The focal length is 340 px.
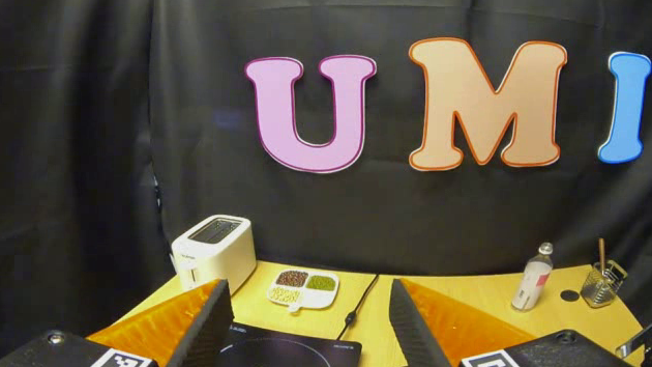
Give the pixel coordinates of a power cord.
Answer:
(352, 314)

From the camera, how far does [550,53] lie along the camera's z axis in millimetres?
516

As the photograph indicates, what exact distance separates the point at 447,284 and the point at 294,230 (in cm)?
41.2

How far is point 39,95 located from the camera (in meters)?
0.484

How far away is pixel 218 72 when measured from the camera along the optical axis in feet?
2.325

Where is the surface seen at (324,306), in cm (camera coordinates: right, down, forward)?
(-0.1, 30.7, 68.1)

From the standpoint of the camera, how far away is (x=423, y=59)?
1.941 feet

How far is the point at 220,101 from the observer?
73.5 centimetres

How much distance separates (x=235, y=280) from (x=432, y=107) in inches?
24.17

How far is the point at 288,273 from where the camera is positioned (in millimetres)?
806

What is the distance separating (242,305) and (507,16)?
899 millimetres

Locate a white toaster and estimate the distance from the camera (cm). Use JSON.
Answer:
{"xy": [211, 250], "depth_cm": 65.0}

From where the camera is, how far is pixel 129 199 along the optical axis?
784 millimetres

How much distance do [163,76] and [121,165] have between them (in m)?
0.289

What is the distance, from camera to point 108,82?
2.137ft

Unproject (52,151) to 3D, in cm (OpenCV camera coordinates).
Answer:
(-60.1, -5.1, 54.4)

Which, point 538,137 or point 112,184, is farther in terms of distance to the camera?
point 112,184

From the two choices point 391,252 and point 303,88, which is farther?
point 391,252

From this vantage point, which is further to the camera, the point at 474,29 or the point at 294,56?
the point at 294,56
